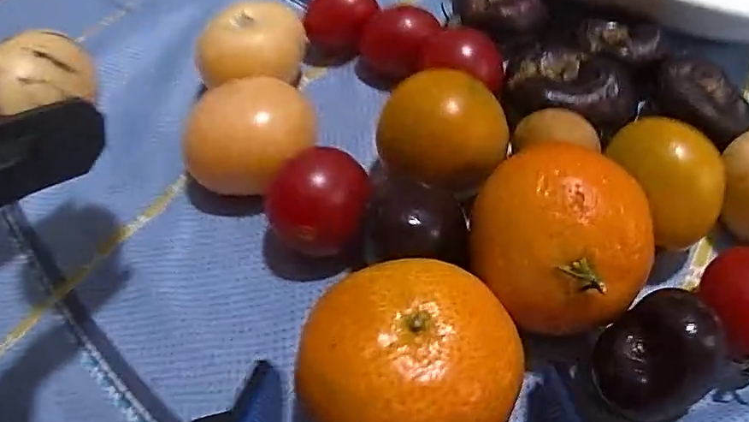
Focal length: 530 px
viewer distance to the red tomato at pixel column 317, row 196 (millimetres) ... 132
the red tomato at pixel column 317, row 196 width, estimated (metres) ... 0.028
